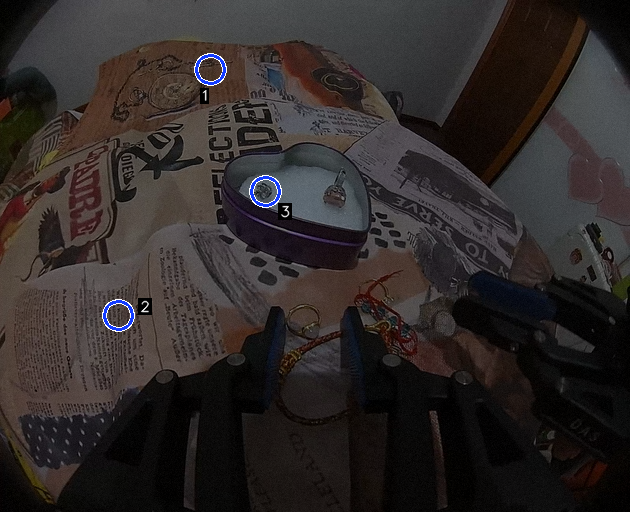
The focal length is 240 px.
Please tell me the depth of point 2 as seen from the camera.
110 mm.
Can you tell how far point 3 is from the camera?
147 mm.
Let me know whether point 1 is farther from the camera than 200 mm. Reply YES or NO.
YES.
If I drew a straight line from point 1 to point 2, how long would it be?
548 mm.
